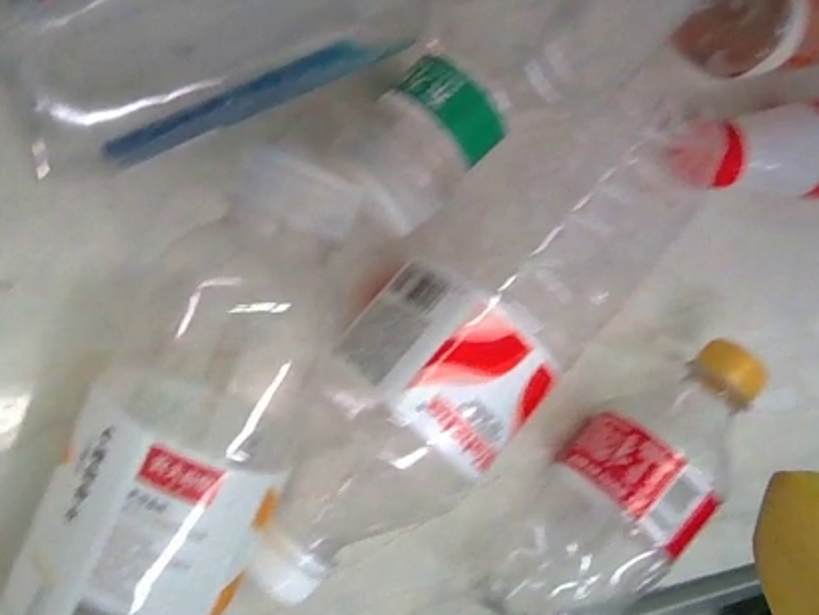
Ranked by vertical place in the image, with rank 1 nearest the top edge, which of the blue-cap bottle seen at x=239, y=17 or the red-label bottle seen at x=469, y=377 has the higher-numbered rank?
a. the blue-cap bottle
b. the red-label bottle
b
If the blue-cap bottle seen at x=239, y=17 is going to bump into the red-label bottle seen at x=469, y=377 by moving sideways, it has to move which way in the picture, left or right?
a. left
b. right
b
Would the NumPy slice img[:, :img.shape[1] // 2] include the blue-cap bottle seen at x=239, y=17?
a. no
b. yes
b
With y pointing up, when moving the mouse from the blue-cap bottle seen at x=239, y=17 to the red-label bottle seen at x=469, y=377, is the vertical offset positive or negative?
a. negative
b. positive
a
